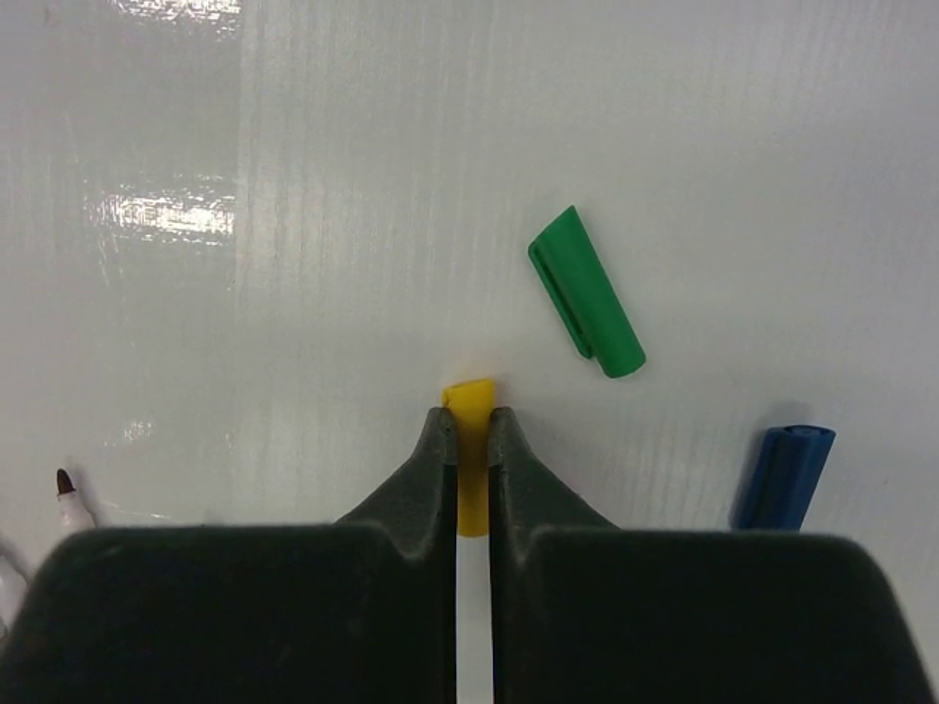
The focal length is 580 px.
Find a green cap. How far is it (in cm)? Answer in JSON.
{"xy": [565, 260], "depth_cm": 13.3}
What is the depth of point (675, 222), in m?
0.14
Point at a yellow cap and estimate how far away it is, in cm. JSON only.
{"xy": [471, 399], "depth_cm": 14.2}
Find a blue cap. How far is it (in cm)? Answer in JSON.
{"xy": [794, 453], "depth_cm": 14.2}
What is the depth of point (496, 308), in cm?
14.6
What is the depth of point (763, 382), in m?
0.15
